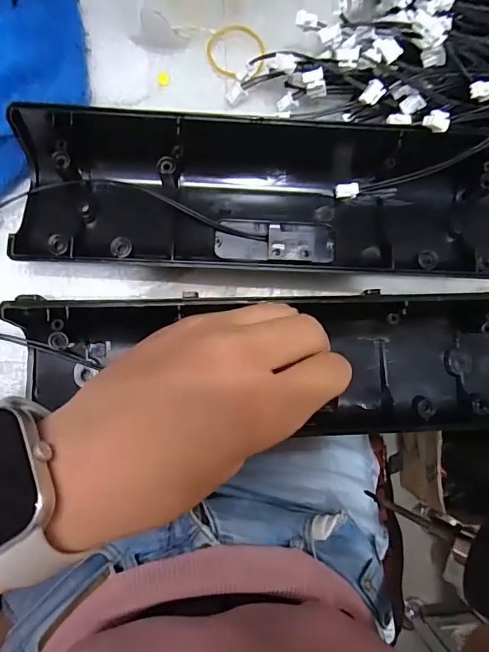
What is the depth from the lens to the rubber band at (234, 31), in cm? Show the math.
Edge pixels: (206, 51), (265, 51)
Actual size across the line of sight: about 3.1 cm
Apparent size = 265 - 206 = 59 px
Focal length: about 450 px
Distance = focal length * actual size / apparent size = 450 * 3.1 / 59 = 23.6 cm
